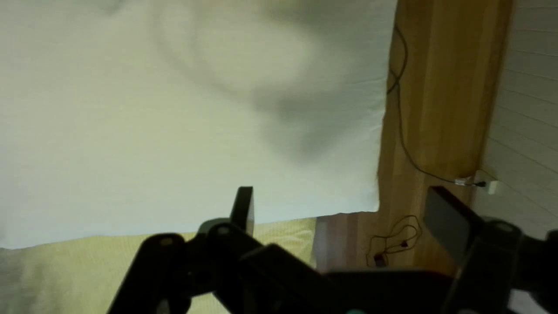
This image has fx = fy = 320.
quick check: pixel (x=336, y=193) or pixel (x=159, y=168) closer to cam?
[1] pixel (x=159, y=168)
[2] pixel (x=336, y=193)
[1]
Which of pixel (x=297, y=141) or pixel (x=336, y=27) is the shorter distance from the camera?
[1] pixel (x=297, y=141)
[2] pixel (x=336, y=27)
[2]
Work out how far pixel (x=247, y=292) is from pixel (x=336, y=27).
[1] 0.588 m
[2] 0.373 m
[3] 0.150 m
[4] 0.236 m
[2]
